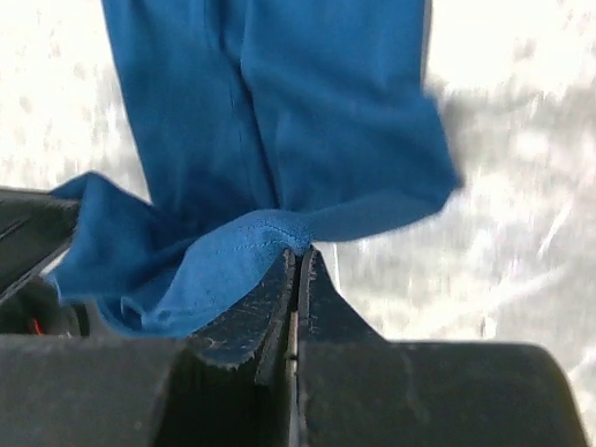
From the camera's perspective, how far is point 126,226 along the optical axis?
250 millimetres

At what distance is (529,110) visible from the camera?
199mm

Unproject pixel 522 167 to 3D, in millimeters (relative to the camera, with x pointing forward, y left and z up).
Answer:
(209, -107, 27)

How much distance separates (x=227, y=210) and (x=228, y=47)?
10.0cm

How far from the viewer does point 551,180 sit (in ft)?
0.672

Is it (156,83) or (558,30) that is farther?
(156,83)

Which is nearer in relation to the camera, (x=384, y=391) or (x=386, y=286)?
(x=384, y=391)

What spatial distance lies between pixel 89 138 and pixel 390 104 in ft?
0.794

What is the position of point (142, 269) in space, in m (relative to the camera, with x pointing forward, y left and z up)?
(0.246, 0.083, -0.024)

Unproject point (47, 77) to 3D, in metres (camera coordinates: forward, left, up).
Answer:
(0.349, 0.192, 0.112)

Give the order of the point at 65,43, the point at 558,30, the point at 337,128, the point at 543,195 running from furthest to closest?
the point at 65,43
the point at 337,128
the point at 543,195
the point at 558,30

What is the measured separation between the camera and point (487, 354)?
0.108ft

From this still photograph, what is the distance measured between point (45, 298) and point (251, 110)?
0.295 meters

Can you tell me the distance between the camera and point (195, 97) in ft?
0.916

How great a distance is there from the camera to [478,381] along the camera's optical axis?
32mm

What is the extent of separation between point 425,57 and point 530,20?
1.87 inches

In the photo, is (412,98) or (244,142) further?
(244,142)

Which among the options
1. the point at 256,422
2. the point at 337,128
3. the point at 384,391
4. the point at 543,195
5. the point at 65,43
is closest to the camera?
the point at 384,391

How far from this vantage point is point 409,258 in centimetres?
25.3

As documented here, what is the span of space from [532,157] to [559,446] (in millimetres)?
204

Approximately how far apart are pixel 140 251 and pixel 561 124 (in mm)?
218

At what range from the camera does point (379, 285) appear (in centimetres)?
26.8

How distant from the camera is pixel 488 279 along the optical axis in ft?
0.772
